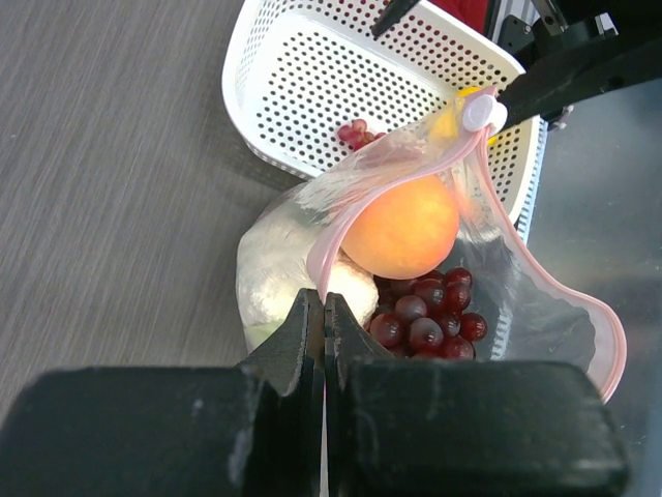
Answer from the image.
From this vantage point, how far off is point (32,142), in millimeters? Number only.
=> 383
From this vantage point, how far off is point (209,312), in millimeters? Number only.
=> 421
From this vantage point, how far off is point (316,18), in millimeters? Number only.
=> 484
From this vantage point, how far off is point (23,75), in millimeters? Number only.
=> 386
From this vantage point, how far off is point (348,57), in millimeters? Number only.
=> 500
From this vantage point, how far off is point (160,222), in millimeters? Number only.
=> 414
